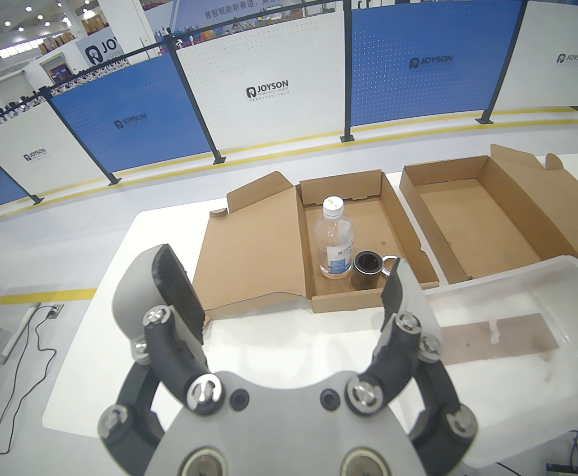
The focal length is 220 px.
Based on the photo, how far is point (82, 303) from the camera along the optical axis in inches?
61.96

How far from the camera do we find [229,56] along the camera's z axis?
5.974 feet

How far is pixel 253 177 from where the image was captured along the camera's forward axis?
218.0 centimetres

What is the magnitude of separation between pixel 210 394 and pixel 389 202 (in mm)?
543

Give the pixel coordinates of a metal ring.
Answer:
(389,264)

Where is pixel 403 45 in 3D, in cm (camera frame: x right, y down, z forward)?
(101.4, -174.4, 172.1)

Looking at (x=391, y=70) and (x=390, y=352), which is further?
(x=391, y=70)

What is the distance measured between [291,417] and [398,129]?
2.82 m

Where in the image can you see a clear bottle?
[335,244]

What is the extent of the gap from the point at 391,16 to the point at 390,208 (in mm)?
2158

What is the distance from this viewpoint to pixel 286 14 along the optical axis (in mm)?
1636

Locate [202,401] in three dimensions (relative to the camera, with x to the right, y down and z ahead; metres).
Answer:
(-0.023, 0.042, 0.057)

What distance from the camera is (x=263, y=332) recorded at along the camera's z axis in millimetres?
407

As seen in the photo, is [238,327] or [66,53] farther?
[66,53]

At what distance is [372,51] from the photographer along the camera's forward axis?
1.77 metres

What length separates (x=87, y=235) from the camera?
2121mm

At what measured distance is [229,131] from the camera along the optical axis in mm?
2351

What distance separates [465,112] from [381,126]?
881 mm

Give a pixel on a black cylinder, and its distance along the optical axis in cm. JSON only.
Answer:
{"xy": [366, 269], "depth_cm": 38.1}

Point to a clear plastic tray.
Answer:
(518, 288)

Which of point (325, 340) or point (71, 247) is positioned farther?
point (71, 247)
